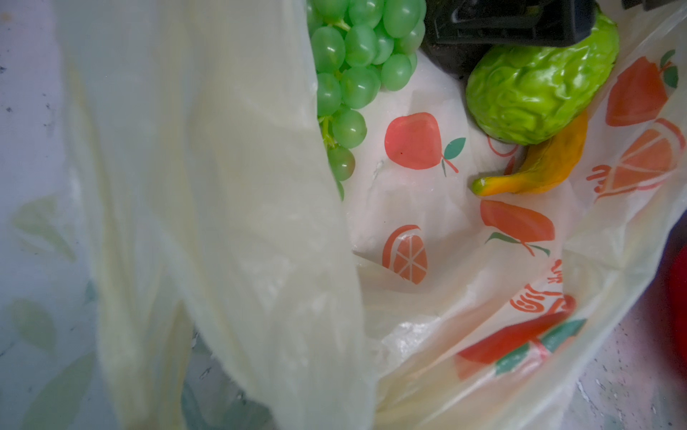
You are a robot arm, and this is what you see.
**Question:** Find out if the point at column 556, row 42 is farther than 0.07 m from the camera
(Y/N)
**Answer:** Y

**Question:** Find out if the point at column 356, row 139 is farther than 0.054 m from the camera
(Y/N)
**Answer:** Y

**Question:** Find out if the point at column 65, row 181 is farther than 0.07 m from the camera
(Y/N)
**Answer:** Y

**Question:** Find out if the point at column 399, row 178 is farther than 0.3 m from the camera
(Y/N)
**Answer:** N

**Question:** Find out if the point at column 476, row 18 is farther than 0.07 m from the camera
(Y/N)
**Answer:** Y

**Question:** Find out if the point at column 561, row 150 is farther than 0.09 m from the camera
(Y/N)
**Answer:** Y

